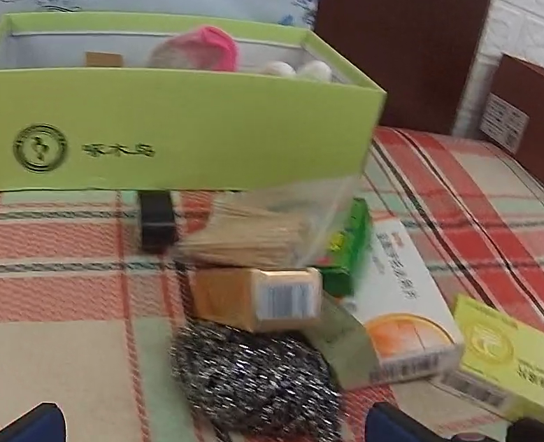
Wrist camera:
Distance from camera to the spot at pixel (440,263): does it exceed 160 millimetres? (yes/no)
yes
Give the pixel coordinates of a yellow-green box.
(535,361)
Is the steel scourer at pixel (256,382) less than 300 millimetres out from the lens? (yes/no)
yes
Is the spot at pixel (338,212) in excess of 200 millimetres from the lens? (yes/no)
yes
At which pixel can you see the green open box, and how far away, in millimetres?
(172,137), 333 millimetres
